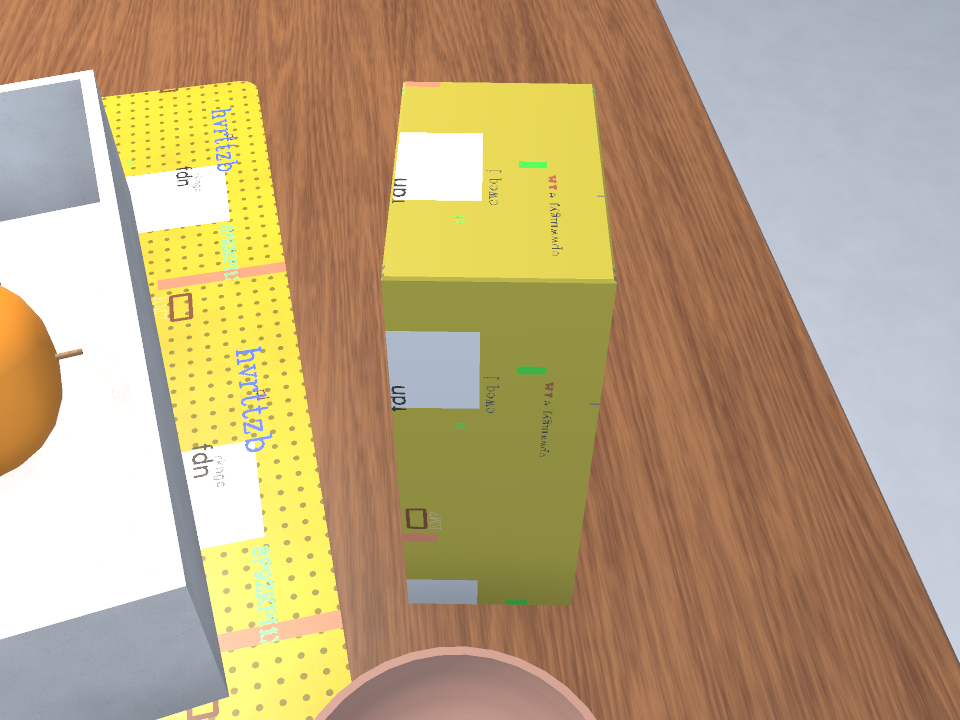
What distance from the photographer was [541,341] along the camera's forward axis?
28.2cm

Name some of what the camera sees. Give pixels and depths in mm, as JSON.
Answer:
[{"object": "box", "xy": [496, 334], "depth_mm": 280}]

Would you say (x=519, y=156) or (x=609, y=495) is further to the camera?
(x=609, y=495)

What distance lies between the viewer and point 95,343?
47.3 centimetres

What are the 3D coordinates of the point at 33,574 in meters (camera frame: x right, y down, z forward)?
(-0.170, 0.081, 0.390)

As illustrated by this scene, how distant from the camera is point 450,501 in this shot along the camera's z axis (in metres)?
0.34

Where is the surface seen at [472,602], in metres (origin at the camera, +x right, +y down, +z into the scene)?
(-0.003, 0.091, 0.385)

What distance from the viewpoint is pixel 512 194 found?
289 mm

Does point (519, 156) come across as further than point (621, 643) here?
No

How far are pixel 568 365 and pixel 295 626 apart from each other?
162 mm

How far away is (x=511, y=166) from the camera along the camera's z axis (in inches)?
11.72

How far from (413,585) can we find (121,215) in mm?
202

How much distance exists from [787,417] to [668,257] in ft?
0.37

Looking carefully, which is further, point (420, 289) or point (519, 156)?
point (519, 156)

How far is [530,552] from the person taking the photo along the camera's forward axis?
1.180 feet

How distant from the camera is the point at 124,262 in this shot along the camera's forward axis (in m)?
0.40

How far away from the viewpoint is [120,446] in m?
0.43

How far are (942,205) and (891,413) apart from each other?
478 mm
